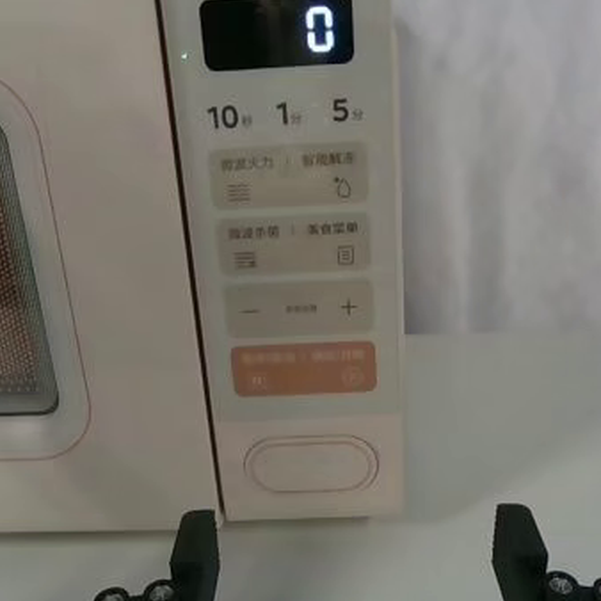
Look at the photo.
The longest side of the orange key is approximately 5.8 cm.
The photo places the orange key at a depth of 28.7 cm.
